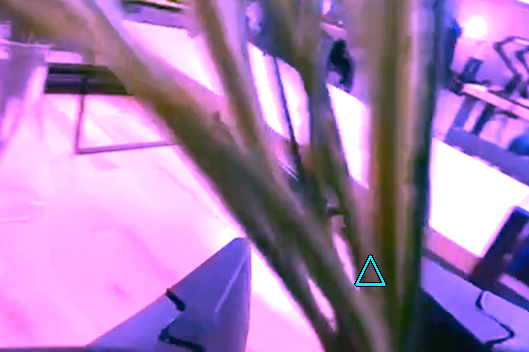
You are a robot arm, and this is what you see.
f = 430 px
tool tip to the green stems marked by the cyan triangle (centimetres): 3.6
